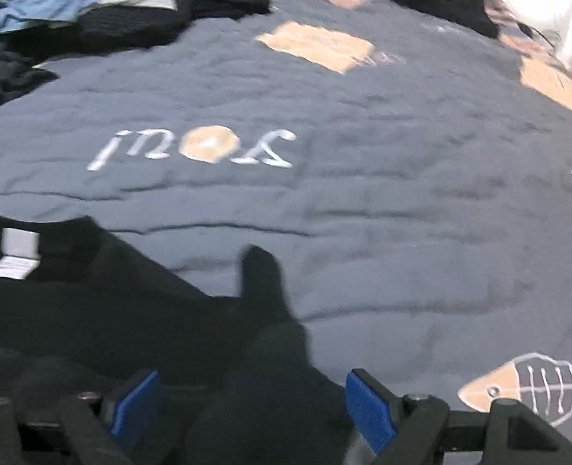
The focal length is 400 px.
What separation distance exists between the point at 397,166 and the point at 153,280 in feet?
0.891

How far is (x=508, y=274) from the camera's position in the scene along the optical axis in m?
0.306

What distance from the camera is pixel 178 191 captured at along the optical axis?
0.358 meters

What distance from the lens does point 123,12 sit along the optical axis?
621 millimetres

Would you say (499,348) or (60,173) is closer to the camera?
(499,348)

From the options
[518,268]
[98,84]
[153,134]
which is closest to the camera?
[518,268]

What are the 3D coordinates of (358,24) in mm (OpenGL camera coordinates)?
(170, 472, -830)

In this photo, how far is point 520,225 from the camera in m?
0.352

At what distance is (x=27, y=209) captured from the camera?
329 mm

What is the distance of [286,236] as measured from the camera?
1.071 feet

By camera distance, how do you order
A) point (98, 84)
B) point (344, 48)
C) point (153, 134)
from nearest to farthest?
point (153, 134) < point (98, 84) < point (344, 48)

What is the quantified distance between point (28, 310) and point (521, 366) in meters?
0.332

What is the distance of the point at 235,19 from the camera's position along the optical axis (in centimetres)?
80.6

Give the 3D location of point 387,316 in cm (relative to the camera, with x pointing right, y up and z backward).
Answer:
(7.1, -5.7, -27.4)

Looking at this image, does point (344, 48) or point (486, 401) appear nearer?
point (486, 401)

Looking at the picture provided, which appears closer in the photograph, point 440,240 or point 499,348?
point 499,348

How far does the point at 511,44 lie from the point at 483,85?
595 mm

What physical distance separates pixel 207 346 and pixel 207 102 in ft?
1.182

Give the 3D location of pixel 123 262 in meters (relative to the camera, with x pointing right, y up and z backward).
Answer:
(-0.106, -0.018, -0.252)

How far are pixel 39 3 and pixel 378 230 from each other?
2.419 ft

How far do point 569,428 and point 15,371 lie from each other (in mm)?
353

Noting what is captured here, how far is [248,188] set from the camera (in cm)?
36.5

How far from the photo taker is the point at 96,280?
239 mm
